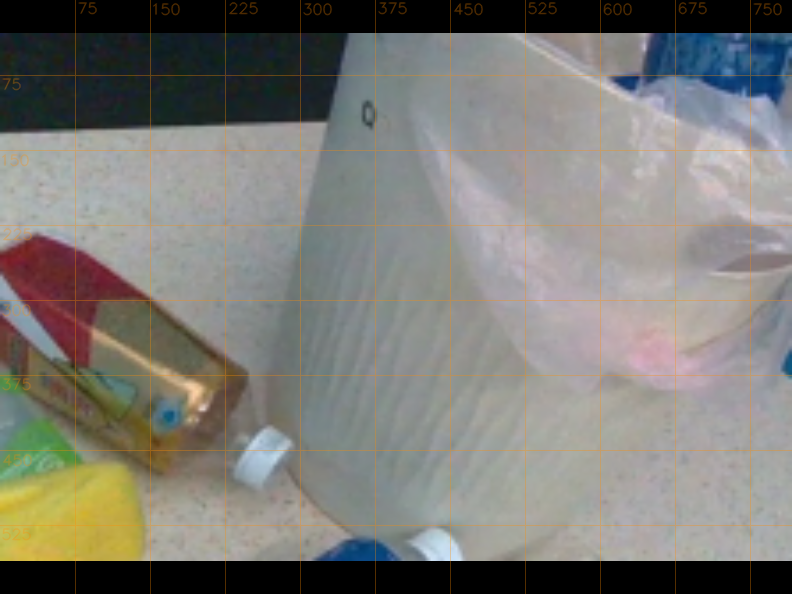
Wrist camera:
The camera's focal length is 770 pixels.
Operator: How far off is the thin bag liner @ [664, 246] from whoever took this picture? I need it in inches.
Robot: Relative to the camera, the thin bag liner @ [664, 246] sits at a depth of 10.7 in.
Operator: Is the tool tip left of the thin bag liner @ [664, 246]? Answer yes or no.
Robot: yes
